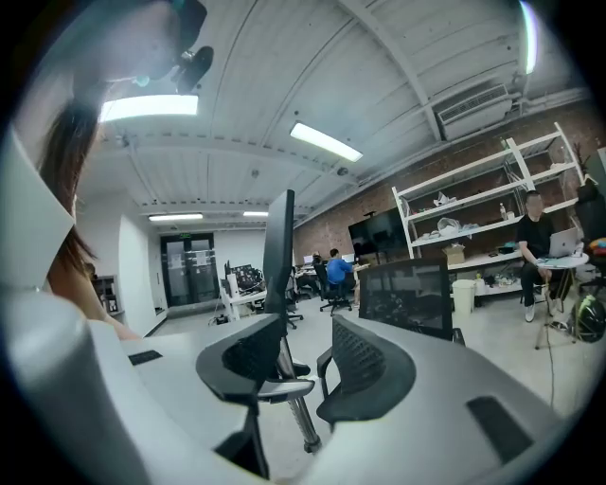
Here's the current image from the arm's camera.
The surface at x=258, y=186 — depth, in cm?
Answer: 319.9 cm
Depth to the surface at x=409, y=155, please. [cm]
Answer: 237.2 cm
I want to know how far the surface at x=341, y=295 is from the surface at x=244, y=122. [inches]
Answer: 133.0 in
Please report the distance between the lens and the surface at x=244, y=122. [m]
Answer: 1.502 m
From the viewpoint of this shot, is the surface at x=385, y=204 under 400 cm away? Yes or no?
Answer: yes
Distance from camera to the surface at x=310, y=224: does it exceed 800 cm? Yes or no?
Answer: no
